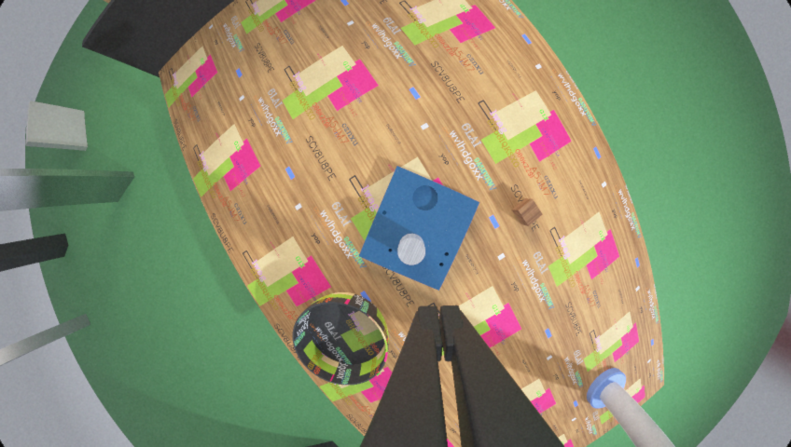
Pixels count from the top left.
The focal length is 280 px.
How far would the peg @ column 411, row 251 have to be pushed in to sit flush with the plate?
about 3.7cm

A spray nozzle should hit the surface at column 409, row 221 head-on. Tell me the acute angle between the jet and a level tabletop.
about 90 degrees

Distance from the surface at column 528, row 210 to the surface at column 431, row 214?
about 12.9cm

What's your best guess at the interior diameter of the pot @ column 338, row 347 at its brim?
about 12.8cm

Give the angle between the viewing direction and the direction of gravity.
about 6 degrees

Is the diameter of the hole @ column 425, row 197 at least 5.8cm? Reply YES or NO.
NO

